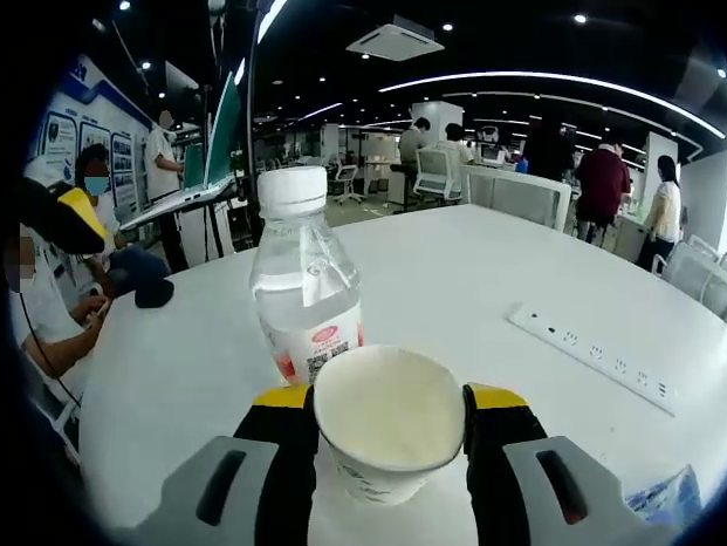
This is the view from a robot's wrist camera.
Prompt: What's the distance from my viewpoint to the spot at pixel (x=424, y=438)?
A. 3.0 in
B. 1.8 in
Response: A

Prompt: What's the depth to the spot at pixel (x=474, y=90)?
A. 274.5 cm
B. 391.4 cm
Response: B

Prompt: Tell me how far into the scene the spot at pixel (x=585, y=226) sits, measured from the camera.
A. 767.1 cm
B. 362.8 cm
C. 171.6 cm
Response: C

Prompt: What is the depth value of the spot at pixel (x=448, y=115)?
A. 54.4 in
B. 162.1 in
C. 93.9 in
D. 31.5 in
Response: B

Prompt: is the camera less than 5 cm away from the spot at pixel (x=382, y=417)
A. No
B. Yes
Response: A

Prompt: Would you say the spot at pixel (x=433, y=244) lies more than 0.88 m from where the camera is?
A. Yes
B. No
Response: B

